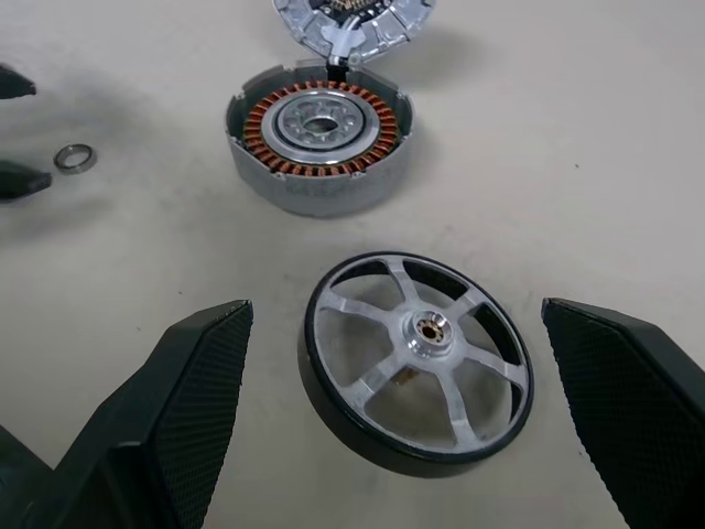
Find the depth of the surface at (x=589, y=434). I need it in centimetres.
8.3 centimetres
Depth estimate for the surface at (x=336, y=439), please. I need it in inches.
5.8 inches
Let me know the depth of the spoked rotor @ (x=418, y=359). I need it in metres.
0.147 metres
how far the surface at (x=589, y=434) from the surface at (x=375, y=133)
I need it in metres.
0.162 metres
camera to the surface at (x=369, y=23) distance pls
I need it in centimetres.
22.6 centimetres
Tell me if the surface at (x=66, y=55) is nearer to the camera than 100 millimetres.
no
